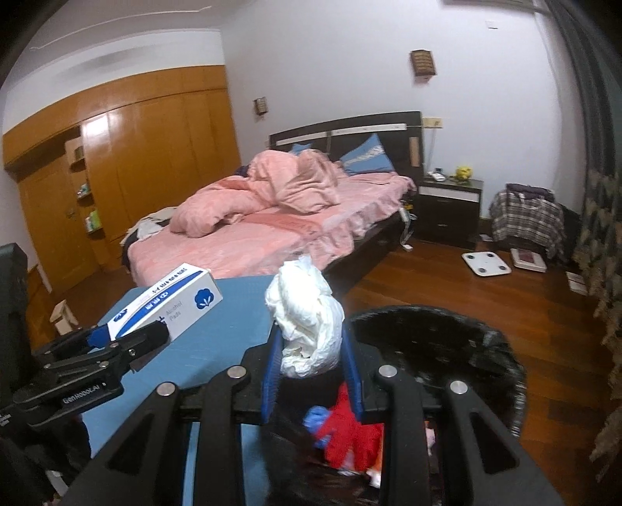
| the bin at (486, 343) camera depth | 0.26 m |
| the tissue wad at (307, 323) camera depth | 0.10 m |
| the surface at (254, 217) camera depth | 1.26 m |
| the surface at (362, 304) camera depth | 1.21 m |
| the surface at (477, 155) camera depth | 1.41 m |
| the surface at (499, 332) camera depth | 0.25 m |
